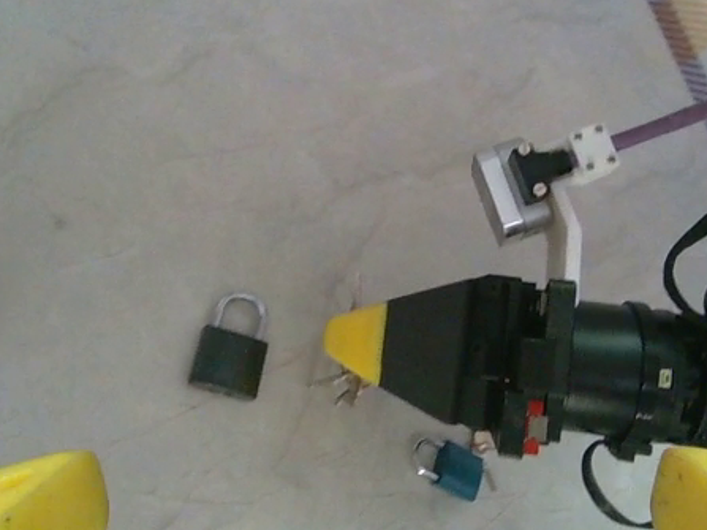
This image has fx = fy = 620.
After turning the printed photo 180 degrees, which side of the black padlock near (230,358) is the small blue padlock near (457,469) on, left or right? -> left
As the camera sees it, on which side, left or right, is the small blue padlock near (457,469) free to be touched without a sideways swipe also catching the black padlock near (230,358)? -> right
